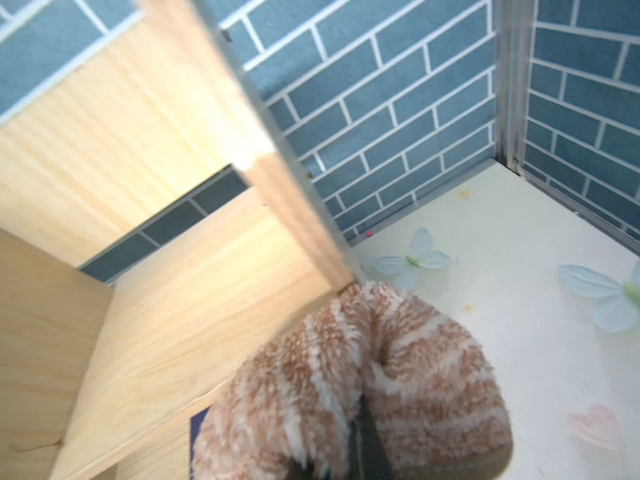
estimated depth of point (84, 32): 0.277 metres
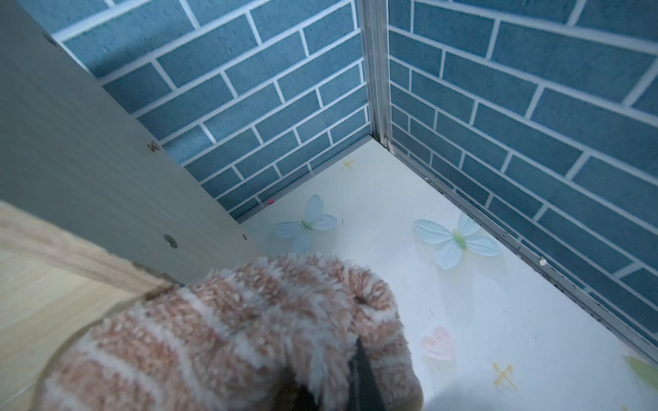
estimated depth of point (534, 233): 0.337 metres
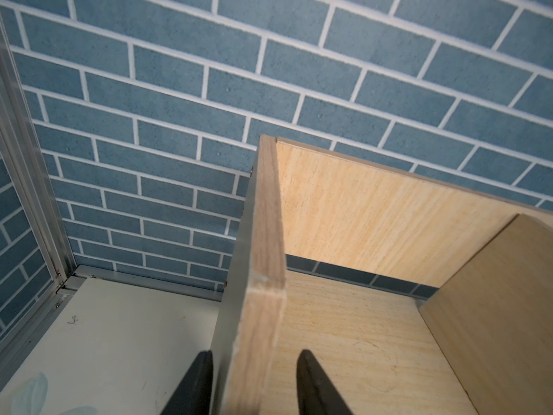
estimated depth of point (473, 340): 0.194 metres
